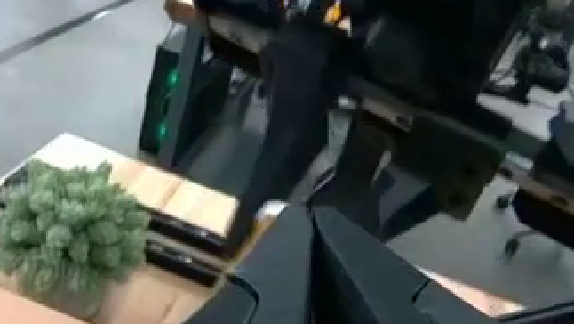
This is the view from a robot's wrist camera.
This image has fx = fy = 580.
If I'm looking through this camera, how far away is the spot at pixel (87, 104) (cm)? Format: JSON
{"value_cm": 254.1}
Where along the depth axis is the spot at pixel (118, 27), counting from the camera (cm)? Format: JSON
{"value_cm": 336.8}
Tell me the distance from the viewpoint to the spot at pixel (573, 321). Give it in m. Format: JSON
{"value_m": 0.585}
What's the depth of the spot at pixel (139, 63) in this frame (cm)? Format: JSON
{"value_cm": 305.2}
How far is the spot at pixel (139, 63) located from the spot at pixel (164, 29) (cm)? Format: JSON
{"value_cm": 58.8}
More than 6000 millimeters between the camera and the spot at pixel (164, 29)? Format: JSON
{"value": false}
